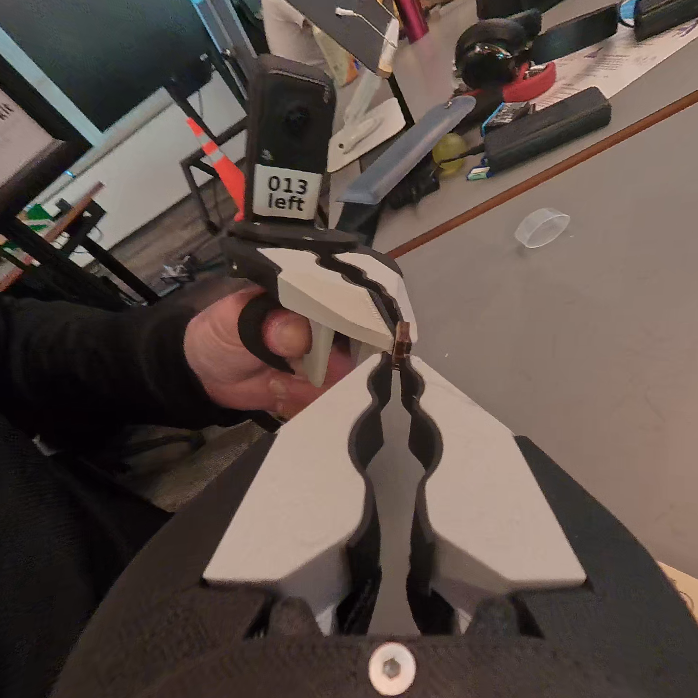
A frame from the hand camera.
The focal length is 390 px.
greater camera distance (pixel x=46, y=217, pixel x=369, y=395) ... Pixel x=46, y=217
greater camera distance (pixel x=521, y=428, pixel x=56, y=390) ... Pixel x=56, y=390
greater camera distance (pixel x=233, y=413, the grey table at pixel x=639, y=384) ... Pixel x=233, y=413
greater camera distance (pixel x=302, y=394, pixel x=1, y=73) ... Pixel x=1, y=73
